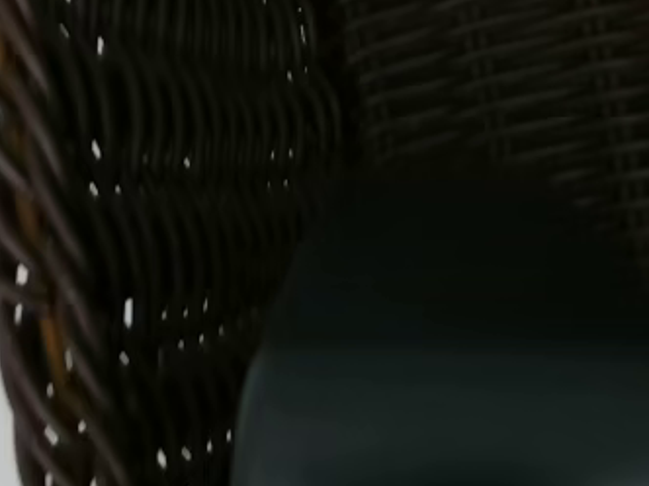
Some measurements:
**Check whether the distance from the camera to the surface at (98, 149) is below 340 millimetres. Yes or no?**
yes

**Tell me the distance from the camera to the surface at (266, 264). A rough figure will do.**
218 millimetres

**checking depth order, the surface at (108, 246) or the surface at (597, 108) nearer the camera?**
the surface at (108, 246)

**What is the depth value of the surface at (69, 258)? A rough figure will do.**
172 millimetres

